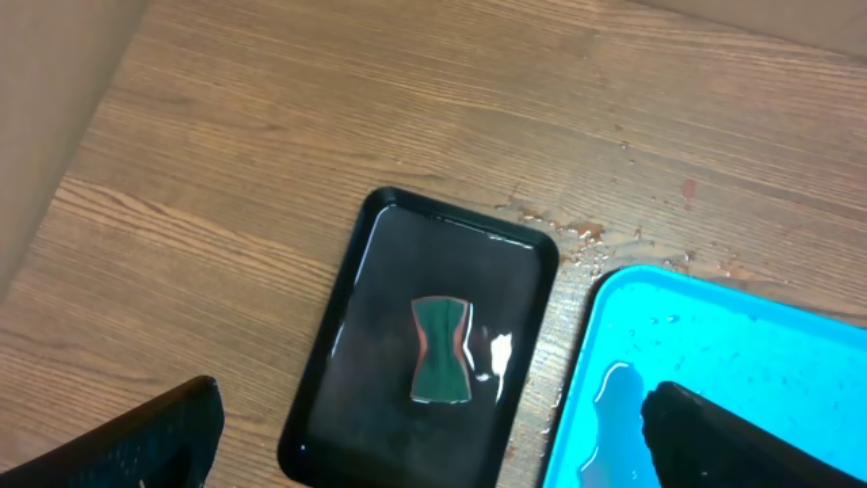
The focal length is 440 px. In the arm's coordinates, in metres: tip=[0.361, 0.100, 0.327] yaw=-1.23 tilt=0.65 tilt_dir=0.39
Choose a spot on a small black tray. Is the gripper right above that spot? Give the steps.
Small black tray: pixel (366, 366)
Going straight down, the gripper lands at: (445, 348)
Error right in the image ≈ -0.075 m
Error up in the image ≈ -0.019 m
Image right, in the arm's axes = (cos(yaw), sin(yaw)) = (cos(-1.23), sin(-1.23)) = (0.334, -0.942)
Image up, in the arm's axes = (-sin(yaw), cos(yaw)) = (0.942, 0.334)
Move = error right · image right + error up · image up = -0.075 · (0.334, -0.942) + (-0.019) · (0.942, 0.334) = (-0.043, 0.064) m
Target = tip + move = (0.361, 0.100) + (-0.043, 0.064) = (0.318, 0.164) m
Length of the move = √((-0.043)² + 0.064²) = 0.077 m
Lined up (within 0.02 m)? 0.077 ≥ 0.02, so no
